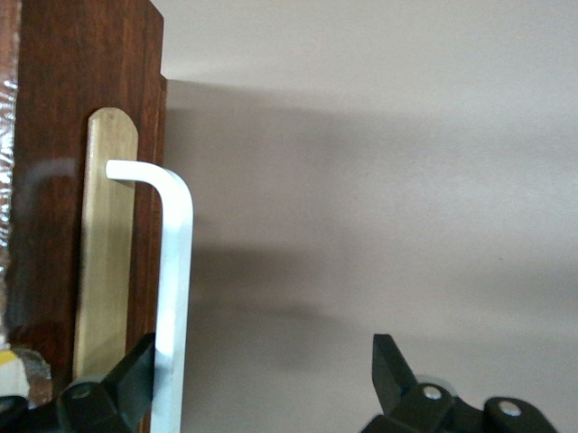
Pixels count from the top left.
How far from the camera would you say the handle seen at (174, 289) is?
130 millimeters.
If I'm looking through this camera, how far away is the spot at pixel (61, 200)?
127 millimeters.
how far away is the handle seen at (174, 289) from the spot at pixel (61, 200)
52 millimeters.
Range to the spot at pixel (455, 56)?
258 millimeters.
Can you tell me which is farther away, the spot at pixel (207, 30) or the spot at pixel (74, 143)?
The spot at pixel (207, 30).
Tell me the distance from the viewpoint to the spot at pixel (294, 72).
278 millimeters.
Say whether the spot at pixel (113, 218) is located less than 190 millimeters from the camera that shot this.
Yes.
